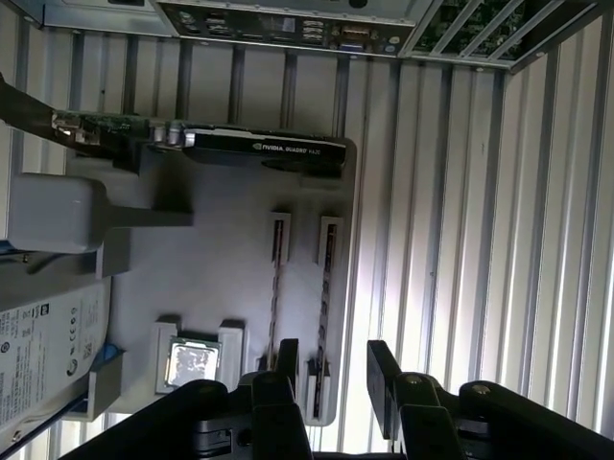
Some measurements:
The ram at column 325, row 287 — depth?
approx. 275mm
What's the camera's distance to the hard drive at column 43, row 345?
approx. 207mm
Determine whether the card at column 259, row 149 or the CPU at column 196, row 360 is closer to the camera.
the card
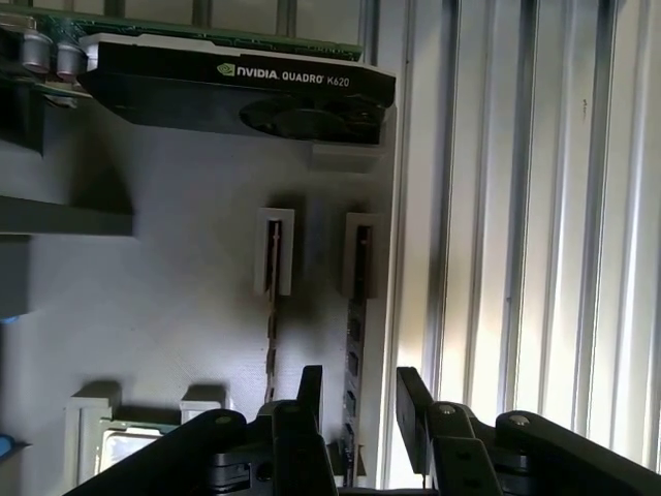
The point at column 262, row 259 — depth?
approx. 172mm
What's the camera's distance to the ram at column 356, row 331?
approx. 188mm
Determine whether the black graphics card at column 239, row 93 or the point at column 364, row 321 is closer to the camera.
the black graphics card at column 239, row 93
